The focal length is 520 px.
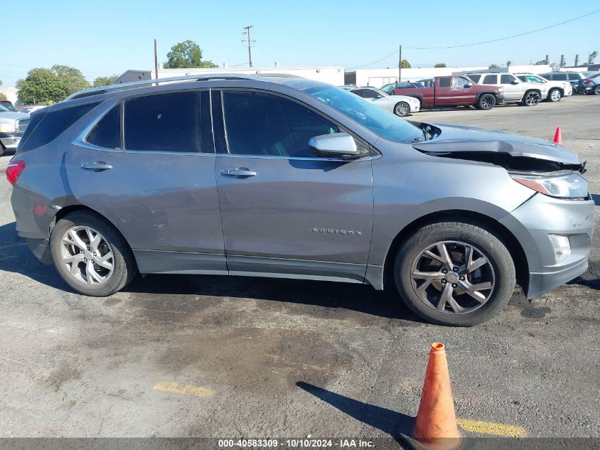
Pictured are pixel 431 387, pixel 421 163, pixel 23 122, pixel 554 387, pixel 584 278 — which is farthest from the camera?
pixel 23 122

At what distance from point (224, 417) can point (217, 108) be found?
237cm

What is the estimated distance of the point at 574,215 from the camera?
11.8 feet

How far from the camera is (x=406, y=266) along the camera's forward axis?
376 centimetres

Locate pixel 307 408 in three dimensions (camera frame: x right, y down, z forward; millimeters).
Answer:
(43, 1052, 2984)

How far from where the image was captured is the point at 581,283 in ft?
14.7

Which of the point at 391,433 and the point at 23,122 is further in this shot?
the point at 23,122

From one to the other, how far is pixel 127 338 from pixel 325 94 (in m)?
2.51

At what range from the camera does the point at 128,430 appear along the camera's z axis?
288cm

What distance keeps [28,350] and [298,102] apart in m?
2.73

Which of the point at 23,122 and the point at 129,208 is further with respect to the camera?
the point at 23,122

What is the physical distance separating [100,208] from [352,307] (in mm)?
2257

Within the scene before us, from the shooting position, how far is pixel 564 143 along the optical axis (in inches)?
491

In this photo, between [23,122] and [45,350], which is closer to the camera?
[45,350]

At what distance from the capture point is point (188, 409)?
3.04 meters

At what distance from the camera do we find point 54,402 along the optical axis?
3177mm

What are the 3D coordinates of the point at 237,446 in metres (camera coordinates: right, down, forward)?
(-0.33, 1.16, 2.72)

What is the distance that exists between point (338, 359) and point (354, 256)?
0.78m

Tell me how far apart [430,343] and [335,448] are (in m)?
1.26

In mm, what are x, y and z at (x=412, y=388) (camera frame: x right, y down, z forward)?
(675, 980, 3118)

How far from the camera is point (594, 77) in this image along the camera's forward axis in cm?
3664

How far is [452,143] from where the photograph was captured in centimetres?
382

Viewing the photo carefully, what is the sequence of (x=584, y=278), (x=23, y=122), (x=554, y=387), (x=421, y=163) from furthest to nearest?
(x=23, y=122) → (x=584, y=278) → (x=421, y=163) → (x=554, y=387)
